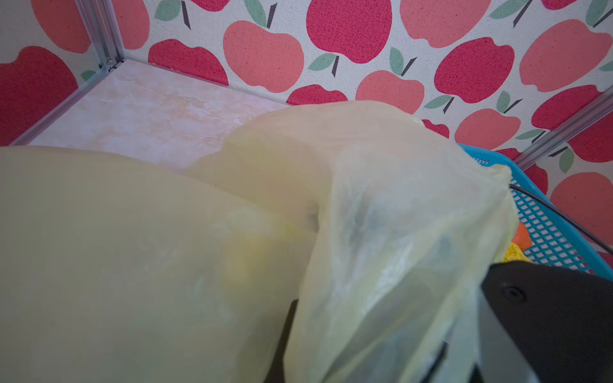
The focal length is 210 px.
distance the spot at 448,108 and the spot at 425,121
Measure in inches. They're about 2.4 in apart.
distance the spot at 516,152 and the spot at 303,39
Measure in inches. They're about 30.4 in apart.
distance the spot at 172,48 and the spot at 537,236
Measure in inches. They're about 33.4 in apart.
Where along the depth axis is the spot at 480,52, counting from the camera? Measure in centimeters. About 50.4 cm from the camera.
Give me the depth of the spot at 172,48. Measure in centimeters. About 49.3 cm.
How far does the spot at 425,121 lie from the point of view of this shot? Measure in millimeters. Estimated at 630 mm.
